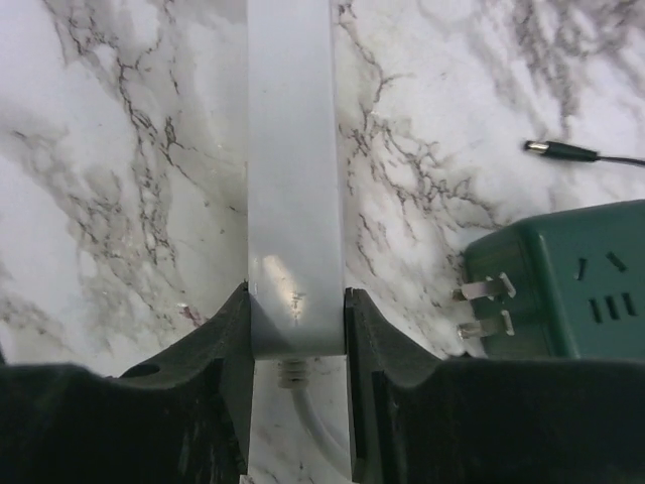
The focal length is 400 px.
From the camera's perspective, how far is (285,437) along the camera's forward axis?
166 millimetres

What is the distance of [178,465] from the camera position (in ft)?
0.212

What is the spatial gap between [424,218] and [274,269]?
91mm

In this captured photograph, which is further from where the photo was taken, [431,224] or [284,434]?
[431,224]

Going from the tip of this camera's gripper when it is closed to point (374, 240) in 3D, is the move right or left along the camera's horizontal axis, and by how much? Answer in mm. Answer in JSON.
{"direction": "right", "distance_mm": 29}

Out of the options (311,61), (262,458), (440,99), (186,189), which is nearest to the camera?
(311,61)

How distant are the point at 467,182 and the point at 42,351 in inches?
8.15

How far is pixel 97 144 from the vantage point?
0.603 ft

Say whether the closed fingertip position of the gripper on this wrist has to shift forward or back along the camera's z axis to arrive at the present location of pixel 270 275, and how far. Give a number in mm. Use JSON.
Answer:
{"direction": "back", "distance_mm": 19}

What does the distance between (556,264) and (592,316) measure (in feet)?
0.065

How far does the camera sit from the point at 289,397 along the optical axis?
0.169 m

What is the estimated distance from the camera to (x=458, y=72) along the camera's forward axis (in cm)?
21.0

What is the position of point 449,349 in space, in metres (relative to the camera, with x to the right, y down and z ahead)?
(0.057, 0.048, 0.179)

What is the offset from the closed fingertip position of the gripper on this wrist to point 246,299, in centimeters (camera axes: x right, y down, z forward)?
(-2.0, -0.2, -2.2)

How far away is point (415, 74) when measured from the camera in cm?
20.7

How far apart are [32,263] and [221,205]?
3.34 inches

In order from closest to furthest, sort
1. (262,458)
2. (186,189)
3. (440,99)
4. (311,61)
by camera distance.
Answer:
(311,61) < (262,458) < (186,189) < (440,99)

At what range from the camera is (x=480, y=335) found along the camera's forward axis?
0.581 feet

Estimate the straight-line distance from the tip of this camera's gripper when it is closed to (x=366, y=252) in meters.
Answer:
0.046

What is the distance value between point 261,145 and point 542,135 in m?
0.156

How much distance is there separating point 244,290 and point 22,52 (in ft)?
0.562

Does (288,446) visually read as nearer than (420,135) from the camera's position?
Yes

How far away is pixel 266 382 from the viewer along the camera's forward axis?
16.9 cm

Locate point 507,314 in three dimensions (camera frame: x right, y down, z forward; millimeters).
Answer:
(71, 27, 152)

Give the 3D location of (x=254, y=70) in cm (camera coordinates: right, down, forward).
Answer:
(-2.5, -6.2, 13.9)

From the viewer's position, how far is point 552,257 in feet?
0.433
